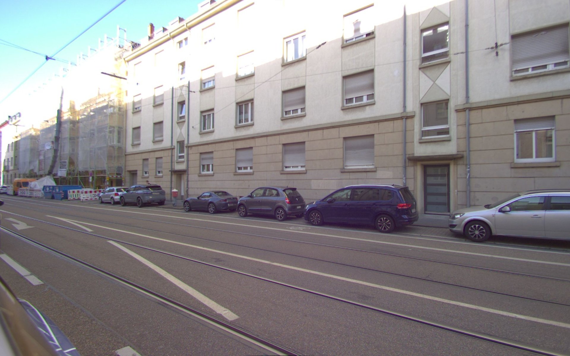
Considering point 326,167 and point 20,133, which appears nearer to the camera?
point 326,167

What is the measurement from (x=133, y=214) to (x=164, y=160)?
1158 cm

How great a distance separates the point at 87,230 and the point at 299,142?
11365 mm

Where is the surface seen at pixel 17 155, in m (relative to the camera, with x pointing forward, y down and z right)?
(61.76, -4.26, -54.79)

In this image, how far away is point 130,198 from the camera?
22.1 m

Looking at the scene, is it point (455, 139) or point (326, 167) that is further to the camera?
point (326, 167)

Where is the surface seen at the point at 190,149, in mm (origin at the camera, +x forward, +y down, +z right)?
(24225, -2186, -7407)

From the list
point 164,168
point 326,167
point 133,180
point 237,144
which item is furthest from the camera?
point 133,180

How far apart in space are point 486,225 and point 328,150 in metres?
8.84

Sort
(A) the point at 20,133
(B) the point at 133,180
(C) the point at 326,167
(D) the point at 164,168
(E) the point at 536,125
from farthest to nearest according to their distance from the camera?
(A) the point at 20,133
(B) the point at 133,180
(D) the point at 164,168
(C) the point at 326,167
(E) the point at 536,125

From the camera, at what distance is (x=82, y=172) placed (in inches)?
1492

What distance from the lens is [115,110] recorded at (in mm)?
31285

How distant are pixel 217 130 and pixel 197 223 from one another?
11.8m

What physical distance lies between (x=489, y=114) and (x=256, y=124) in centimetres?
1267

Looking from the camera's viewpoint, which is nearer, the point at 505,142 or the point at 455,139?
the point at 505,142

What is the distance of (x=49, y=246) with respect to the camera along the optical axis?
6.99m

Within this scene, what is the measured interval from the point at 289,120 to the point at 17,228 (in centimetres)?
1327

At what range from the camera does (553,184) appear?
415 inches

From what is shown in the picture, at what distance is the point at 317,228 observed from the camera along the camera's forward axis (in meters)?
11.1

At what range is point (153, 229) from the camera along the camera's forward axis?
10067 mm

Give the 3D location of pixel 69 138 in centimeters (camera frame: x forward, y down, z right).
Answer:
(3685, -464, -2631)

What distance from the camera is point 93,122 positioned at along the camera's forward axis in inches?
1267

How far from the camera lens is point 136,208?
2161 centimetres
